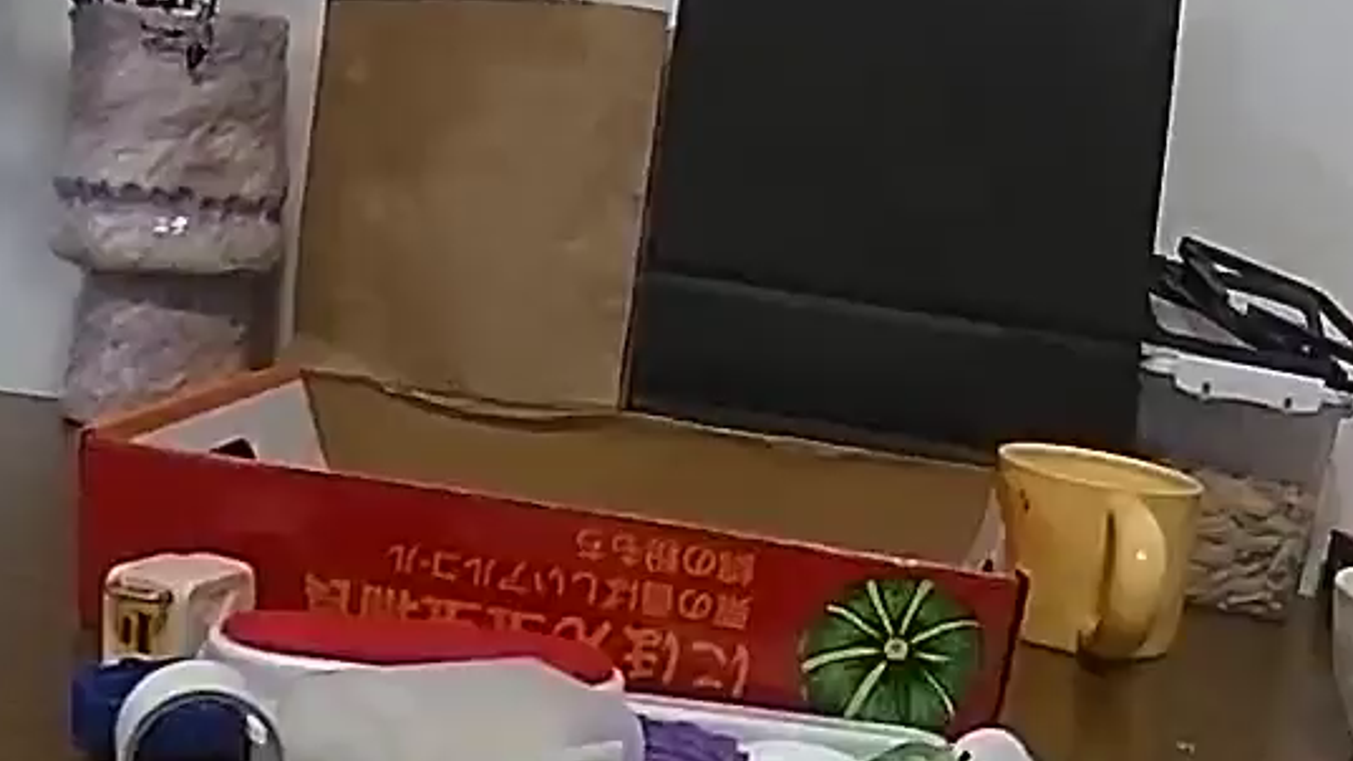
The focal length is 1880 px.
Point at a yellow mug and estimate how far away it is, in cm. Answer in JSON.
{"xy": [1099, 532], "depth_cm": 77.0}
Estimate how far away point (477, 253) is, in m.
1.02
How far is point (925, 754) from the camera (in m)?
0.54
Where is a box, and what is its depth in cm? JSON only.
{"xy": [736, 565], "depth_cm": 61.7}
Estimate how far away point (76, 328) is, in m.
1.07
